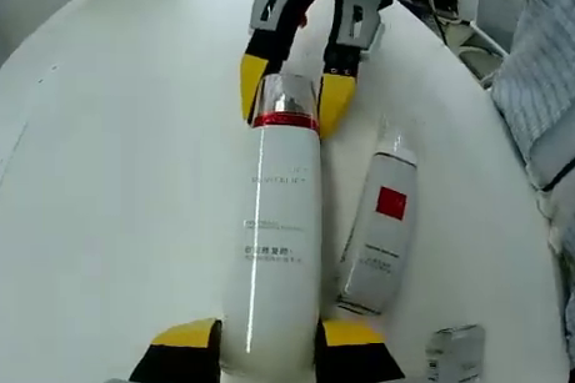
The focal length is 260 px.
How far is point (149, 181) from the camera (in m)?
0.175
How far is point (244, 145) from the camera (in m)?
0.181
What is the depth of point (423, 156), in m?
0.166
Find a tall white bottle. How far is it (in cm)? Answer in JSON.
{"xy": [273, 290], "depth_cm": 9.6}
